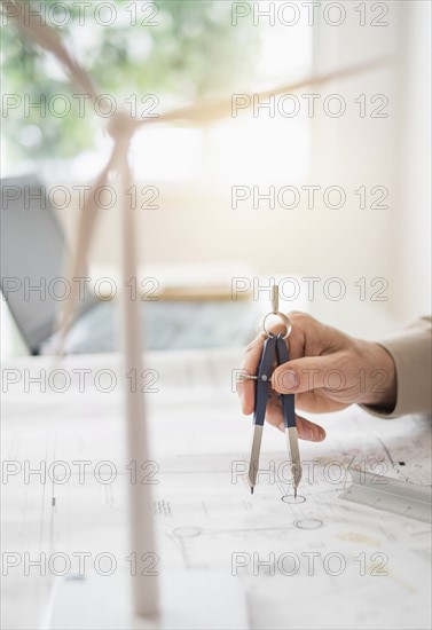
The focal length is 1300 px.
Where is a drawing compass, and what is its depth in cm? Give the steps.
Location: (262, 395)
Opposite edges: (274, 285), (295, 496)
Size in the image = √((295 − 274)² + (496 − 285)²) = 212 px
True size ≈ 16.5 cm
Distance = focal length × true size ÷ size in the image = 1300 × 16.5 ÷ 212 = 101.2 cm
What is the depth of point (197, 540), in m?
0.942
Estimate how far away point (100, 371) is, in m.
1.416
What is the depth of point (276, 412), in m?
1.035
